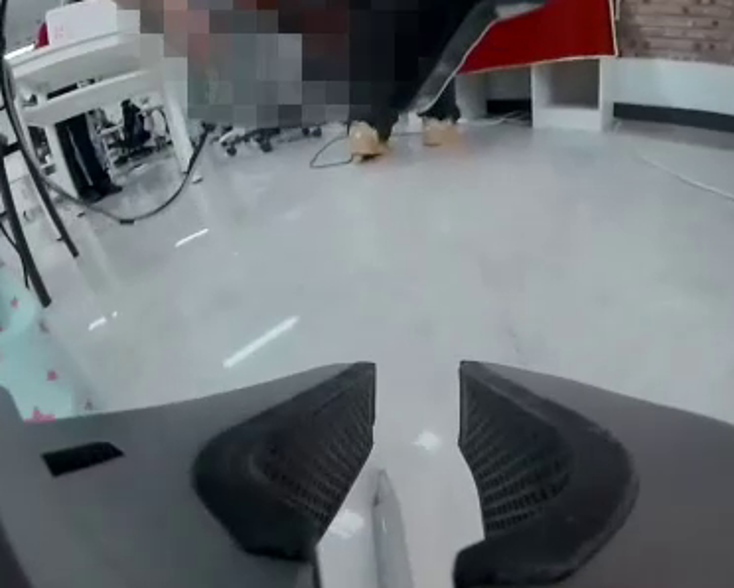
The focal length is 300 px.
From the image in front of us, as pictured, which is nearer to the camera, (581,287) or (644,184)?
(581,287)

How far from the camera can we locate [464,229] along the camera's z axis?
451 mm

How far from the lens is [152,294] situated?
0.488m

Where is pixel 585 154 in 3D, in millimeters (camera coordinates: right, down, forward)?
(616, -368, 639)

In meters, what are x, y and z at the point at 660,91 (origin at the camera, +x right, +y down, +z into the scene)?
(1.402, -0.891, 0.784)

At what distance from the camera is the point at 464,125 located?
1.251 m

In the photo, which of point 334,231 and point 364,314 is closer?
point 364,314

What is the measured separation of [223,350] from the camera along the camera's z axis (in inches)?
13.98

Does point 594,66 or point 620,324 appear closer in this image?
point 620,324

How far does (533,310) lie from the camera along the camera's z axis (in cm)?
29.1

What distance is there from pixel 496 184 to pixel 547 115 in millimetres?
828

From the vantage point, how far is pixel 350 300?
0.378 metres

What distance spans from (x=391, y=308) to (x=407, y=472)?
7.10 inches

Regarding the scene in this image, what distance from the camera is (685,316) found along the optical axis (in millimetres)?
214

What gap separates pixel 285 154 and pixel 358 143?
542mm

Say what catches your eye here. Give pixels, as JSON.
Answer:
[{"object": "silver handle", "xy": [385, 585]}]

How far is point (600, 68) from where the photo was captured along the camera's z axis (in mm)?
726

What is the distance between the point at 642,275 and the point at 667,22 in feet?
5.192
